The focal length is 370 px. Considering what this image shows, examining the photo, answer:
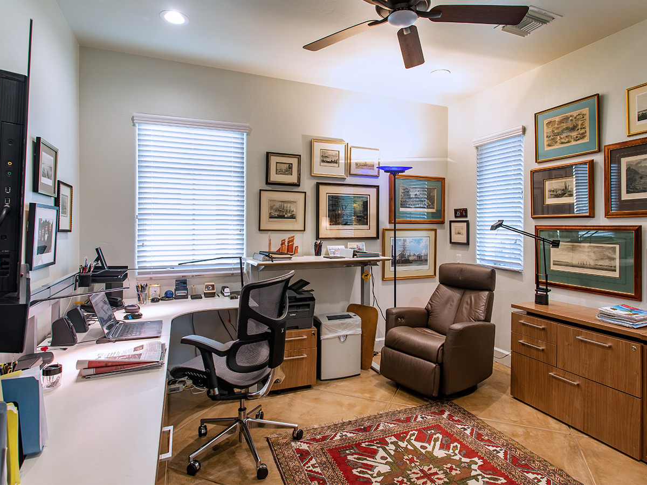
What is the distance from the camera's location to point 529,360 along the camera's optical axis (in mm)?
2741

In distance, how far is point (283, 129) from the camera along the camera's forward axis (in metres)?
3.68

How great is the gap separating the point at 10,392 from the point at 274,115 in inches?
123

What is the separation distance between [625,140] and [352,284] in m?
2.61

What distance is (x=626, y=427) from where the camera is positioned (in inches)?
83.1

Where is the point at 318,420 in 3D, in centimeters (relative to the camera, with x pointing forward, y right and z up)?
(265, -3, -127)

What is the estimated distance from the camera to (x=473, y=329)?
283cm

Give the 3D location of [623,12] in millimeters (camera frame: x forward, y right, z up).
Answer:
(2365, 2000, 1532)

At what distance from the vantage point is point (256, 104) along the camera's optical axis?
3.58 m

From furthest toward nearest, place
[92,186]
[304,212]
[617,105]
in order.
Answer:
[304,212] > [92,186] > [617,105]

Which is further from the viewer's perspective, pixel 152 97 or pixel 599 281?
pixel 152 97

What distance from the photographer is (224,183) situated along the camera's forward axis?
352cm

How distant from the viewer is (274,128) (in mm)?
3650

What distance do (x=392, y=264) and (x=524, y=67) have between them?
7.43 feet

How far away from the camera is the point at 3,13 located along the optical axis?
1.68m

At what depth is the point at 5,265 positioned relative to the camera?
1.15 m

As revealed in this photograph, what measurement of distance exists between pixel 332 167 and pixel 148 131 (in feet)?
5.62

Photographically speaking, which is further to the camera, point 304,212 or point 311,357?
point 304,212

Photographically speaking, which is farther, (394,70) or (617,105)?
(394,70)

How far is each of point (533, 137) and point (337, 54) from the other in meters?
1.94

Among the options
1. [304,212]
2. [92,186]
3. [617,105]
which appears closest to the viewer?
[617,105]

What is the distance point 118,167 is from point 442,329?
316cm

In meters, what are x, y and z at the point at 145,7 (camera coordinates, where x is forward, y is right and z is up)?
(2.50, -1.17, 1.54)
